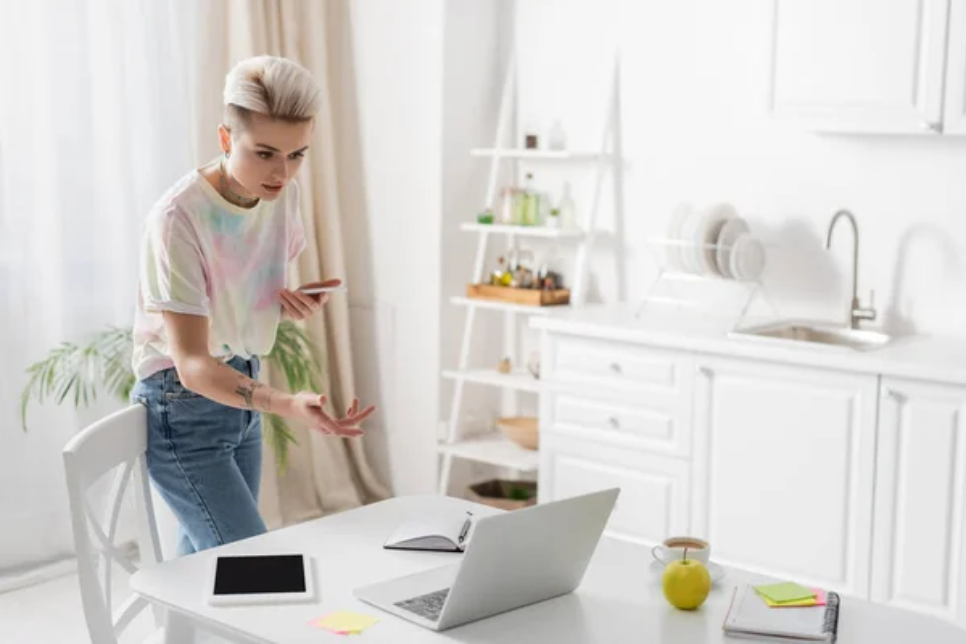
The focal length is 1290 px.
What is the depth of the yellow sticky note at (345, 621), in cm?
187.3
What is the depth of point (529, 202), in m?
4.434
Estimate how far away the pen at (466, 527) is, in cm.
227.3
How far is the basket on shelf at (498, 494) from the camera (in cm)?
459.4
